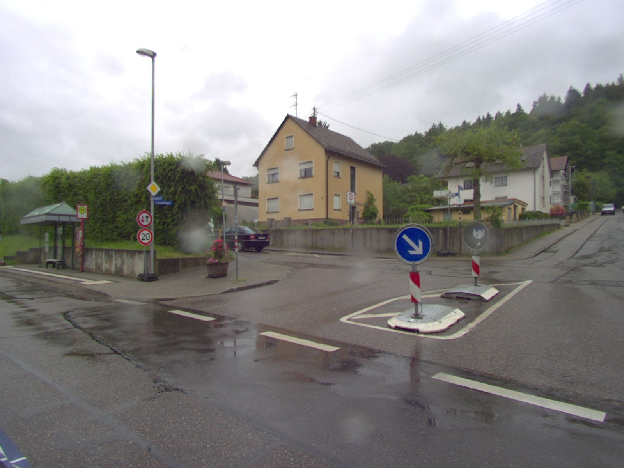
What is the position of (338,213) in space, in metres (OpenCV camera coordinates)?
(2.24, -1.68, 33.58)

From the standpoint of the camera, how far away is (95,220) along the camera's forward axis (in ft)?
72.4

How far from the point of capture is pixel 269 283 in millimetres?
11723

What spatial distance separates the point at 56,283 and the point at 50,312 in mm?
6750

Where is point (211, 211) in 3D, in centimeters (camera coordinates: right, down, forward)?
(-460, -100, 1767)

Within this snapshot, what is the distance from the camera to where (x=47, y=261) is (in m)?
22.3

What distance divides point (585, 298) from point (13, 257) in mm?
28562

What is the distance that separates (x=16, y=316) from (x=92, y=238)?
632 inches

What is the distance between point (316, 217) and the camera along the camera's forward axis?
1284 inches

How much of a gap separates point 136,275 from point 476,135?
1240 cm

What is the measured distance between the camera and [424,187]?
80865 millimetres

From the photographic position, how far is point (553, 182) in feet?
238

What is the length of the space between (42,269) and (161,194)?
926 cm

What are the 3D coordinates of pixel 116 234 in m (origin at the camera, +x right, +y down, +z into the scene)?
(-10.30, 0.05, 20.05)

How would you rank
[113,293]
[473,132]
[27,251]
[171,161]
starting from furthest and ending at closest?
[27,251], [171,161], [113,293], [473,132]

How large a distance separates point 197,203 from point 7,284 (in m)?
7.52

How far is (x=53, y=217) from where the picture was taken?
17.1 m

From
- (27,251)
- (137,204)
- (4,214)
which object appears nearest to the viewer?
(137,204)

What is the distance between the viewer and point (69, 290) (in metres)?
12.7

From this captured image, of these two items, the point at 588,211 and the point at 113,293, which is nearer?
the point at 113,293

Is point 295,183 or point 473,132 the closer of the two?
point 473,132

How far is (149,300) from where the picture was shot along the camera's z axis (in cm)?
1007

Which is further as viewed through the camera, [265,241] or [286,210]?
[286,210]
